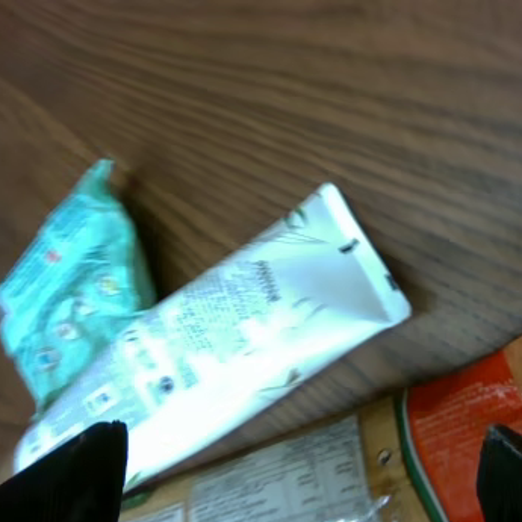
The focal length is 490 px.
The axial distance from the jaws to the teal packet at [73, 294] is 13.5 cm.
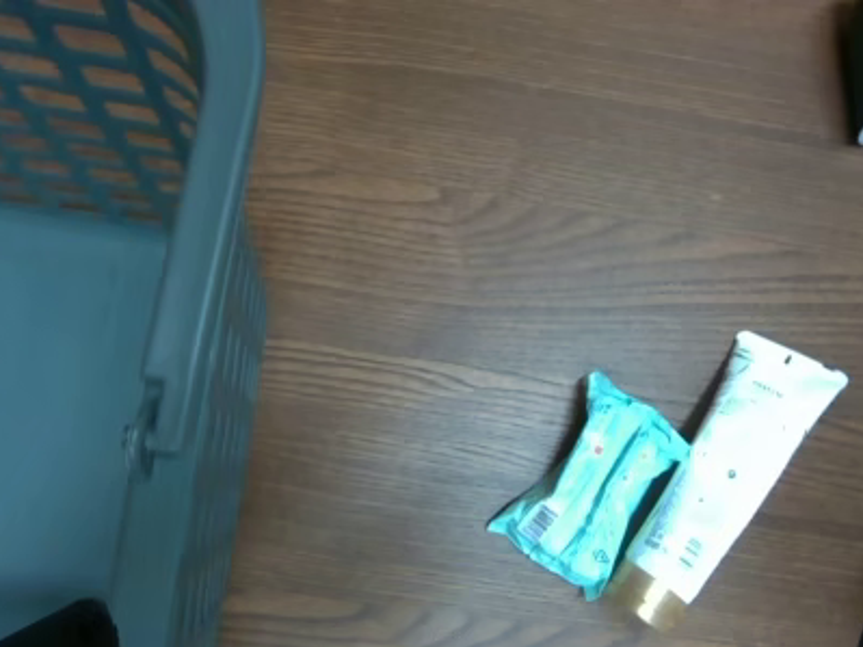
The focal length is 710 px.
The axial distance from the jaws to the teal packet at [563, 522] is 29.0 cm.
